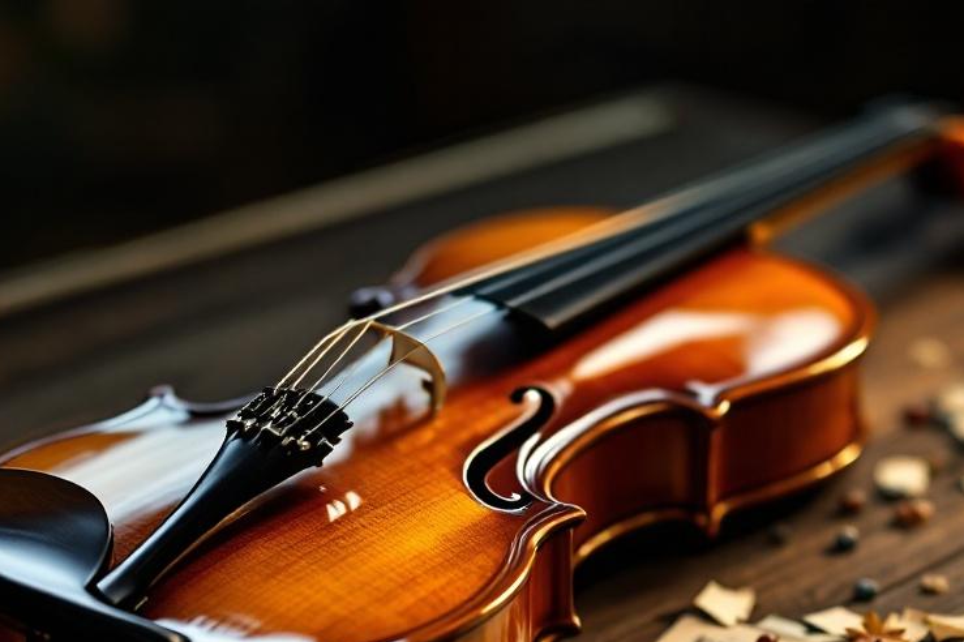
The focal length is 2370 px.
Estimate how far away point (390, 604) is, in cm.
76.5
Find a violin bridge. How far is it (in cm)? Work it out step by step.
Pixel: (415, 359)
Edge pixels: (380, 321), (445, 399)
Span in the image = √((445 − 380)² + (399 − 321)²) = 102 px
Actual span ≈ 3.8 cm
Distance = focal length × actual span ÷ span in the image = 2370 × 3.8 ÷ 102 = 88.3 cm
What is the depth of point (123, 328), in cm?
117.4
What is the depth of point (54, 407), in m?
1.089
